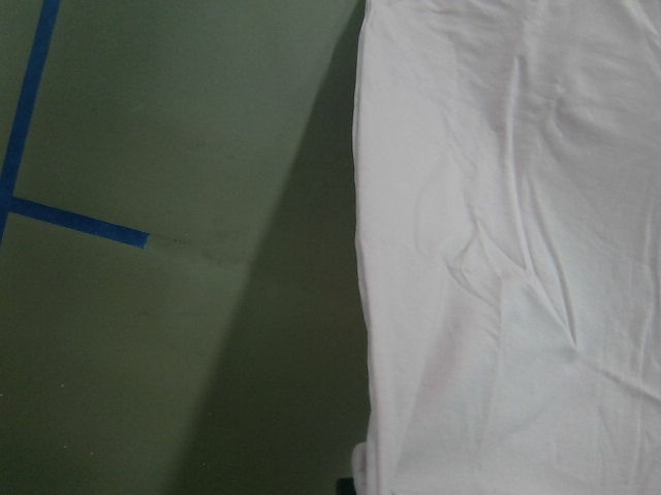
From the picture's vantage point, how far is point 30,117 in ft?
0.944

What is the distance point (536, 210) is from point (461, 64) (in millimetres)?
98

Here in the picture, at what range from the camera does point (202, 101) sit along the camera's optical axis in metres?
0.288

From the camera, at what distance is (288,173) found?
29.0 centimetres

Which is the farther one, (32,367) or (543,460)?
(32,367)

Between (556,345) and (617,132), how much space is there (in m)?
0.133

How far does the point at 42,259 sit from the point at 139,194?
2.85 inches

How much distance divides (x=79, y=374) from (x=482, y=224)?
0.263 meters

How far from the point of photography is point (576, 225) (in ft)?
0.935

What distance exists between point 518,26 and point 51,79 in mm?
280

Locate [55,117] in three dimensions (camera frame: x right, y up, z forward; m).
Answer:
(-0.166, 0.080, 0.288)

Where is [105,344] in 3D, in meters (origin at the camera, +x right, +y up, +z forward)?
(-0.139, -0.059, 0.297)

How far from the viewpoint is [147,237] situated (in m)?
0.292

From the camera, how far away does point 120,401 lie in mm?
299

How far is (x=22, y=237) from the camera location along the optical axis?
0.293 m

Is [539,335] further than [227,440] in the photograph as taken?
No

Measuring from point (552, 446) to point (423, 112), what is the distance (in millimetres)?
205

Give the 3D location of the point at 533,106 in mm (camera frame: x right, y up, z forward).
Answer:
(120, 86, 286)

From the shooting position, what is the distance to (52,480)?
303mm

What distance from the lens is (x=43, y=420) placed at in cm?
30.0

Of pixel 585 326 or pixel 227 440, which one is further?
pixel 227 440
